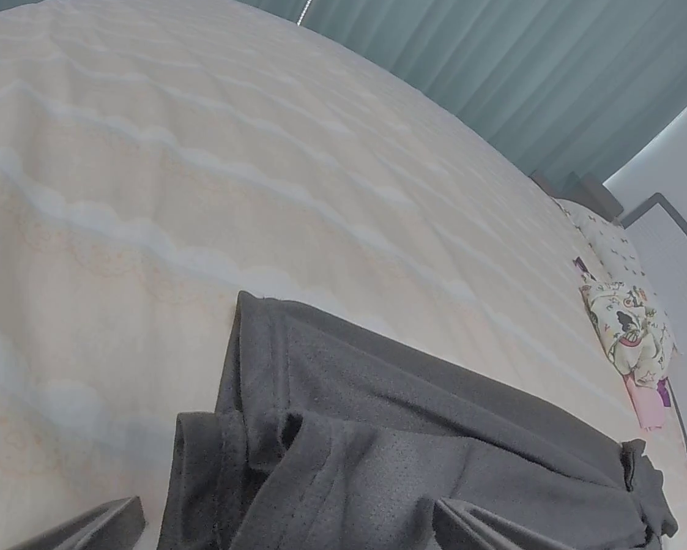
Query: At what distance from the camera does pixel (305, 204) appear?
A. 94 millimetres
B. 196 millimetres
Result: B
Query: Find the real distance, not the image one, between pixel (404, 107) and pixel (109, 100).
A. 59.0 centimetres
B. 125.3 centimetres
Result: A
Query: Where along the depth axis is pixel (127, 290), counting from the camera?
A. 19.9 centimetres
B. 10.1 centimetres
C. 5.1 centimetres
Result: B
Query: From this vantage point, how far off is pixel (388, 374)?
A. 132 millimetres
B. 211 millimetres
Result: A
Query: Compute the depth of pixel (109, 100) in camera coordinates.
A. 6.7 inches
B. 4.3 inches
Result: A
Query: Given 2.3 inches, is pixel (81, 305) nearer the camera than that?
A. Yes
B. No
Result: B
